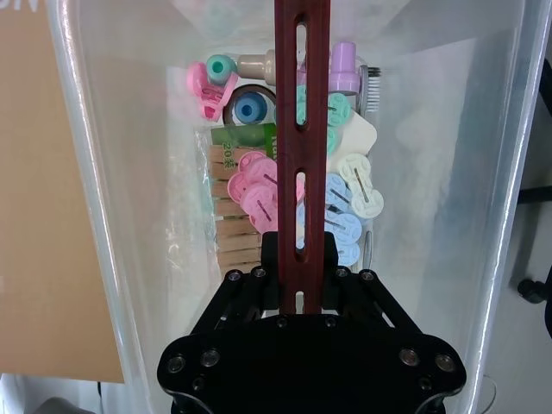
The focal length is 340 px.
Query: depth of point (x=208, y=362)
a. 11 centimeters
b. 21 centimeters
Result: a
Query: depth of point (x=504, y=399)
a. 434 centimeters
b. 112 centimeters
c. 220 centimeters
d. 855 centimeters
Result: b
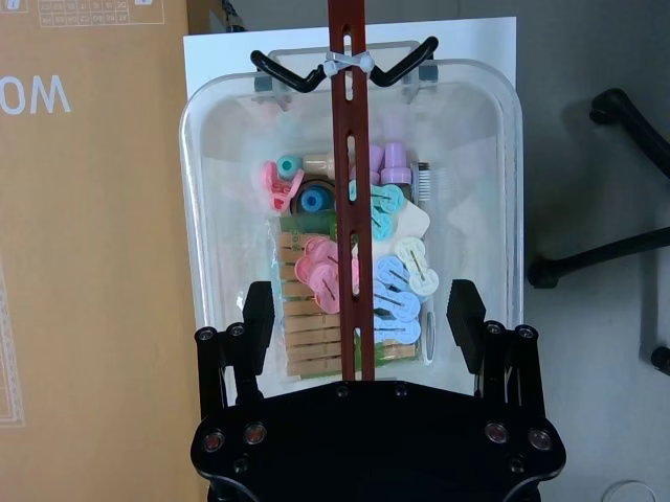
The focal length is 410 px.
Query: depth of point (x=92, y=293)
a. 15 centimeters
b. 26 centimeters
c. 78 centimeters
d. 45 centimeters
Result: d
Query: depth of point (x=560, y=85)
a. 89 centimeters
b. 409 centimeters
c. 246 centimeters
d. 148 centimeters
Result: a
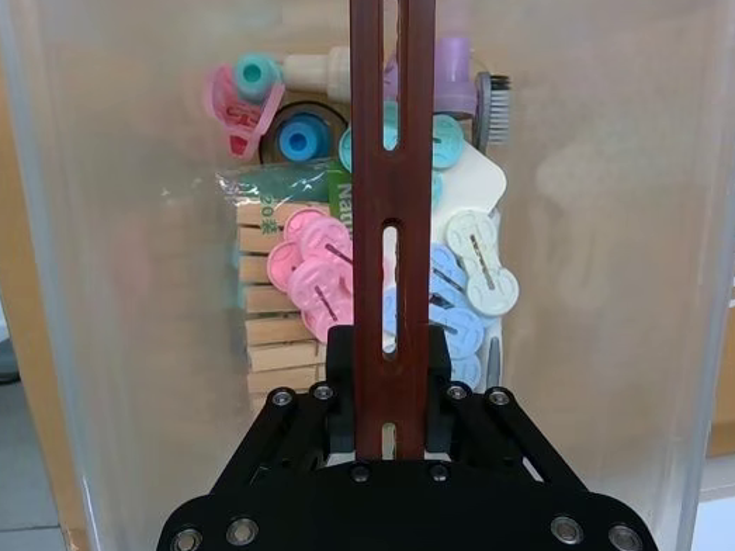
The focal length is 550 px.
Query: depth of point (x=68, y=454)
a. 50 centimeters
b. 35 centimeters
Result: b
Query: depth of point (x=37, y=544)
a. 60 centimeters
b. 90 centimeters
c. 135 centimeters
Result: b
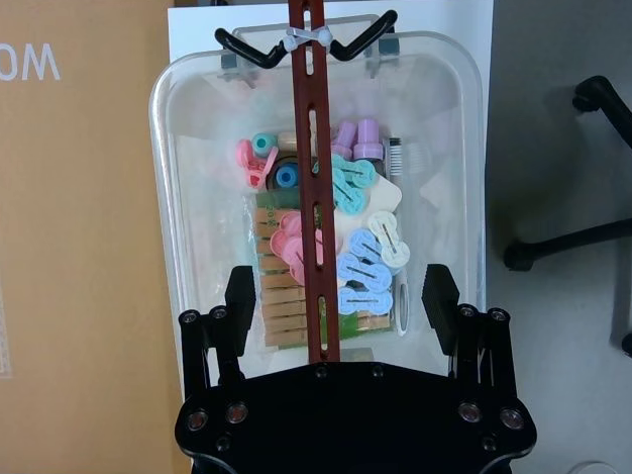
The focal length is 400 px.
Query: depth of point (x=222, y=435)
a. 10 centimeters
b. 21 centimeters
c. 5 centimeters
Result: a
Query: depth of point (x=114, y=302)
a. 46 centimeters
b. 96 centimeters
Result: a
